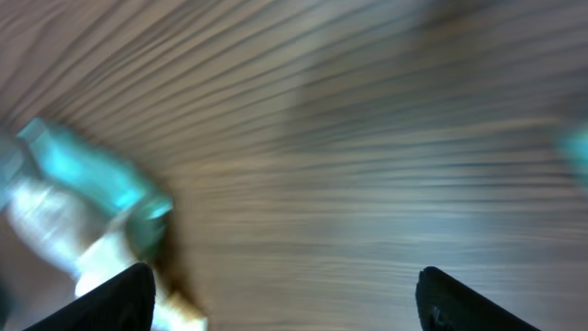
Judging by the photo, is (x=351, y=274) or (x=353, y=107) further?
(x=351, y=274)

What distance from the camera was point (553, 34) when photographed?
122mm

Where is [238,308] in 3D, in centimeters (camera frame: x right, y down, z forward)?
(-5.3, 13.7, 30.0)

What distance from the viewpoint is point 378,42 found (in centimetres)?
14.6

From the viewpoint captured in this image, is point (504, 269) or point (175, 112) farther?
point (175, 112)

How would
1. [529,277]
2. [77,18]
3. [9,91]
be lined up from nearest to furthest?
1. [529,277]
2. [77,18]
3. [9,91]

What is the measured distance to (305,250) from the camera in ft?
0.752

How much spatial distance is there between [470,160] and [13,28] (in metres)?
0.317

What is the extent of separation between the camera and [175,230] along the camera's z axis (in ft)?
0.900

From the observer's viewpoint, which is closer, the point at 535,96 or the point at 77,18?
the point at 535,96

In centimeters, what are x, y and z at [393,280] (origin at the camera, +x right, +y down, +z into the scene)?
(6.8, 7.8, 21.3)

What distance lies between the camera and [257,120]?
0.190m

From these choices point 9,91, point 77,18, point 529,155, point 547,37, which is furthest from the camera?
point 9,91

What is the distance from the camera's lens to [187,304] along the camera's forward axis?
0.331 metres

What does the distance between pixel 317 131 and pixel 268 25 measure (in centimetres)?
6.2

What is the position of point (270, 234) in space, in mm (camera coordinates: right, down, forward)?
(-18, 51, 234)

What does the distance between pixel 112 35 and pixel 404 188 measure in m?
0.203

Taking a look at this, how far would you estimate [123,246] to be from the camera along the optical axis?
256 millimetres

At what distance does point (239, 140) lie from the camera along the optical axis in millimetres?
202

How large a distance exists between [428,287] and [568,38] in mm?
114

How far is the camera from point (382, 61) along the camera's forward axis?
149mm

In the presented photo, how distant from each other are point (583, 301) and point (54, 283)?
0.578 meters

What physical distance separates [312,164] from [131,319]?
0.131 m
